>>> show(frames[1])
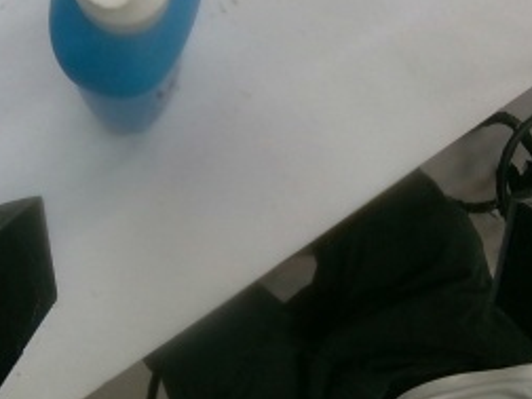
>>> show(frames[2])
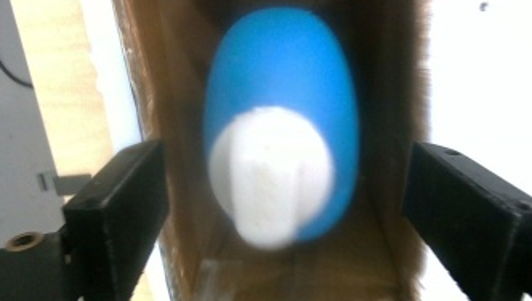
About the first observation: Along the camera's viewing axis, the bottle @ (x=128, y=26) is 14.4 centimeters out.
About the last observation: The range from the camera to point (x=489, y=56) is 25.4 centimeters.
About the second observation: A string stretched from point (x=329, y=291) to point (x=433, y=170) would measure 8.0 centimeters.
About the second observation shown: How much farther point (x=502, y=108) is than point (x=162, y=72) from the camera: 12.3 centimeters.
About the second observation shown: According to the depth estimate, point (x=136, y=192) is 8.2 centimeters from the camera.
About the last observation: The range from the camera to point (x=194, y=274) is 16.3 centimeters.
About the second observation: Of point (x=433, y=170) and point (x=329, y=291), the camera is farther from point (x=329, y=291).
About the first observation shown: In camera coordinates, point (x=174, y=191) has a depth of 33.5 centimeters.
